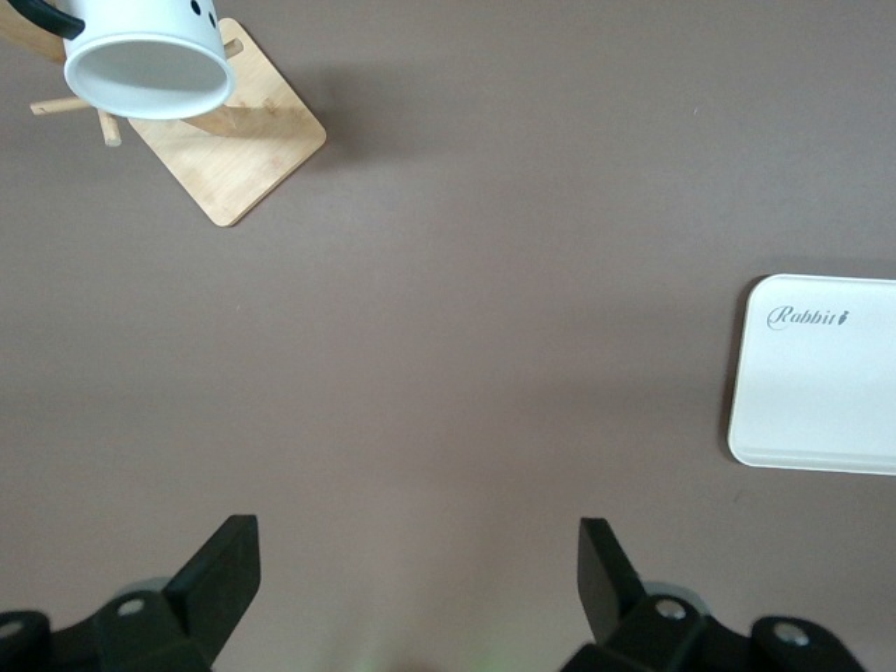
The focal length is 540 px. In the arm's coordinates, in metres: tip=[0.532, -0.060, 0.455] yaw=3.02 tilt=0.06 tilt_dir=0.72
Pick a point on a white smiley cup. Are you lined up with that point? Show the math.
White smiley cup: at (144, 59)
Where the gripper would land: (460, 343)
Offset right in the picture ≈ -0.192 m
Offset up in the picture ≈ 0.220 m
Picture right, in the arm's axes = (cos(yaw), sin(yaw)) = (cos(3.02), sin(3.02)) = (-0.993, 0.121)
Picture up, in the arm's axes = (-sin(yaw), cos(yaw)) = (-0.121, -0.993)
Move = offset right * picture right + offset up * picture up = -0.192 * (-0.993, 0.121) + 0.220 * (-0.121, -0.993) = (0.164, -0.242) m
Target = tip + move = (0.532, -0.060) + (0.164, -0.242) = (0.696, -0.302) m
Distance to move = sqrt(0.164^2 + (-0.242)^2) = 0.292 m
Lined up (within 0.02 m)? 0.292 >= 0.02, so no
